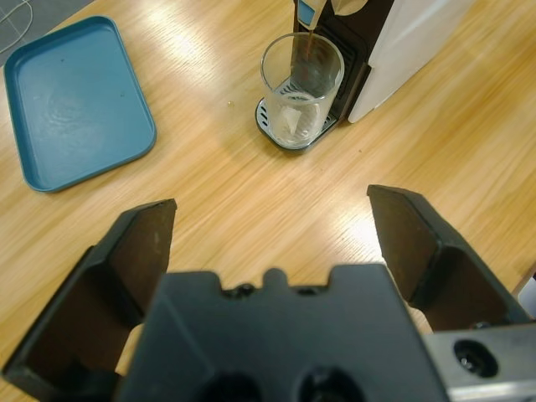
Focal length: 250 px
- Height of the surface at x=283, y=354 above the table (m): 0.247
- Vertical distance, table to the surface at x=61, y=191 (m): 0.000
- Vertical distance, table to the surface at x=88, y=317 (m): 0.221
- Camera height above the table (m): 0.293
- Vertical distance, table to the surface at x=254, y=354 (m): 0.246
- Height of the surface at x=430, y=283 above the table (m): 0.212
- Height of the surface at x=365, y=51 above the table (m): 0.122
